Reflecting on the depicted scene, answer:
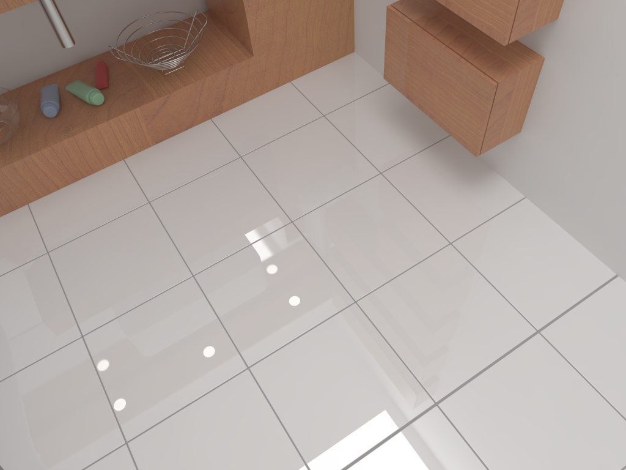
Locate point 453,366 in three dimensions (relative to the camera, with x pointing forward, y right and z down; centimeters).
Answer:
(134, 35, 33)

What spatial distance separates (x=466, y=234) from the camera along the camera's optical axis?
61.9 inches

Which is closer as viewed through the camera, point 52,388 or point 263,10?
point 52,388

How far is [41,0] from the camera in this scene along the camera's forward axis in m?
1.47

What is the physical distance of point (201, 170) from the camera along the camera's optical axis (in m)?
1.79

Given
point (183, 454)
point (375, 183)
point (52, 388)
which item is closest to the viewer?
point (183, 454)

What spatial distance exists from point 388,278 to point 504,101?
1.80 ft

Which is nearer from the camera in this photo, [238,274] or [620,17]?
[620,17]

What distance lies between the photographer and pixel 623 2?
3.54 feet

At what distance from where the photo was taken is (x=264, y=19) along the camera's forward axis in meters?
1.78

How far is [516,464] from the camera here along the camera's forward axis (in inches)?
47.4

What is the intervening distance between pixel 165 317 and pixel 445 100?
964 millimetres

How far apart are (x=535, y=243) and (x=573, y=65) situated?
50cm

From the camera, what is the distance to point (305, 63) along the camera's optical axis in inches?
78.9

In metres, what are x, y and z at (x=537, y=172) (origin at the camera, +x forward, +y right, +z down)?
(1.54, 0.64, -0.18)

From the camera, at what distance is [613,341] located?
4.44 feet

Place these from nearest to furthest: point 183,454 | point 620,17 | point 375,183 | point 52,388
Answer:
point 620,17 → point 183,454 → point 52,388 → point 375,183

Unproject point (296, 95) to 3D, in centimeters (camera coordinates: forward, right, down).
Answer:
(197, -6, -51)

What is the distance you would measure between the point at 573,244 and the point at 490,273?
260mm

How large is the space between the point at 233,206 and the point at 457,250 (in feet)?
2.26

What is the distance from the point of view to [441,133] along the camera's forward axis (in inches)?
71.3

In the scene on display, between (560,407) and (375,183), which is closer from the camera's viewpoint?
(560,407)

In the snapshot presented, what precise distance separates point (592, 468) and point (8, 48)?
202 centimetres
